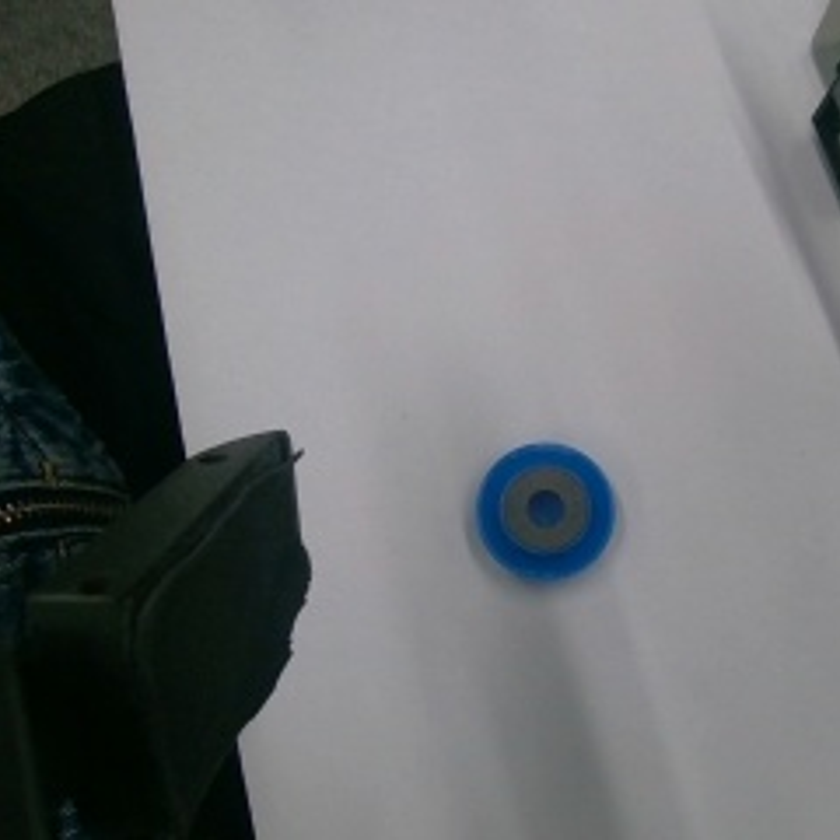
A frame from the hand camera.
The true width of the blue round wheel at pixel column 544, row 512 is 0.029 metres.
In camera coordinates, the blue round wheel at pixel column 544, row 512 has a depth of 0.163 metres.
